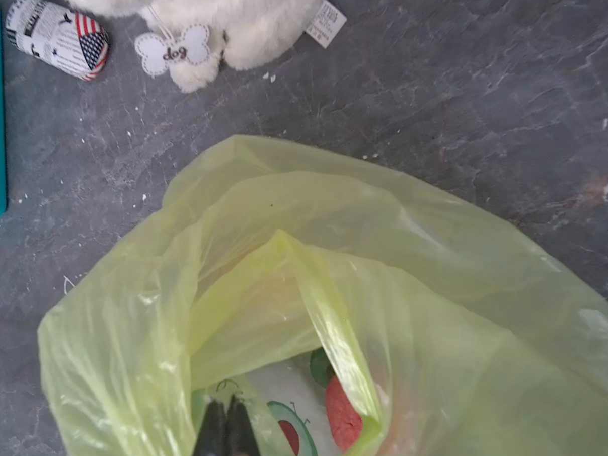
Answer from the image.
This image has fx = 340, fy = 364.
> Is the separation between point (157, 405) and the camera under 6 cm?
No.
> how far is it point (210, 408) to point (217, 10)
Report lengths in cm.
22.5 cm.
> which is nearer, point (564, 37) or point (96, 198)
Point (564, 37).
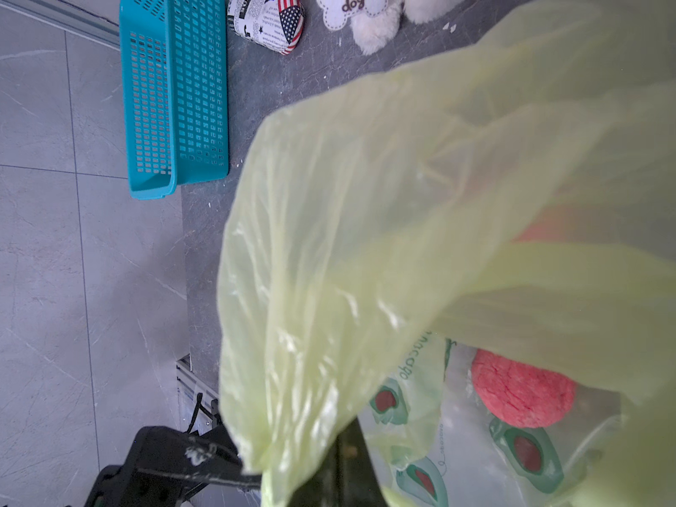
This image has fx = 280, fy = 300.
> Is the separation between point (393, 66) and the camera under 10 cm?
No.
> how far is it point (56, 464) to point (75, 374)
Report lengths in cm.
17.4 cm.
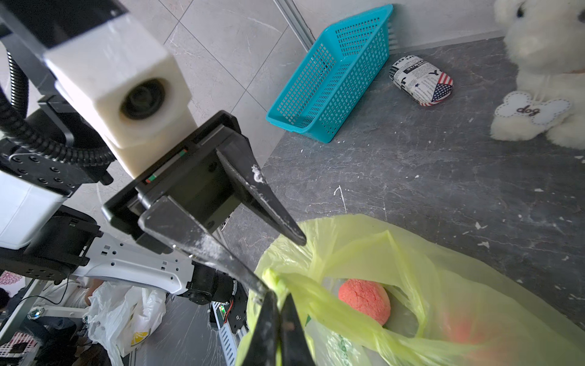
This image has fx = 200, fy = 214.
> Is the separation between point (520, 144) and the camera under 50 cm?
Yes.
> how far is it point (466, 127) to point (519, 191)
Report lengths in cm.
12.5 cm.
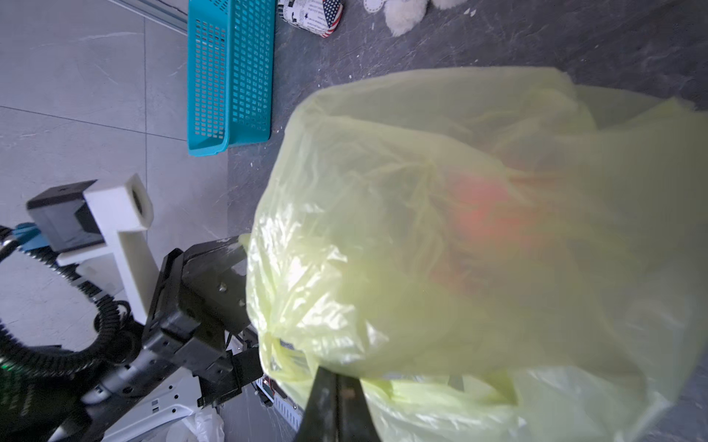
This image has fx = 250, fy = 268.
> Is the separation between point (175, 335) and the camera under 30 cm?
Yes.
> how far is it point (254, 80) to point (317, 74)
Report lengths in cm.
13.8 cm.
